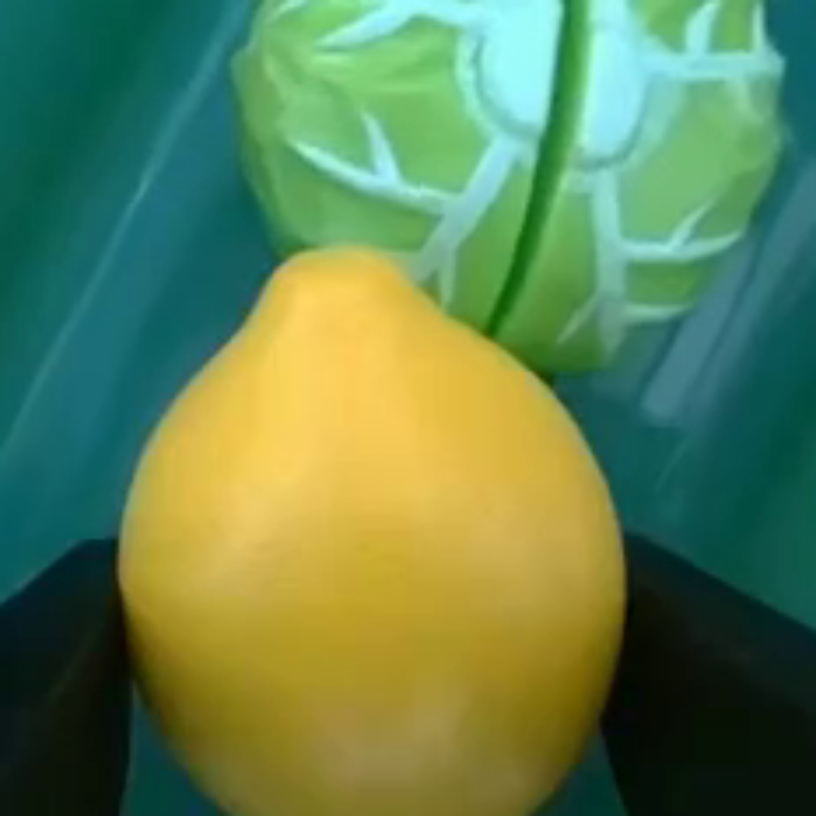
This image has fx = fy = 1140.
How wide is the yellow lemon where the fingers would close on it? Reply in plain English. About 4.1 centimetres, judging by the image.
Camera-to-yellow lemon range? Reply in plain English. 8.0 centimetres from the camera.
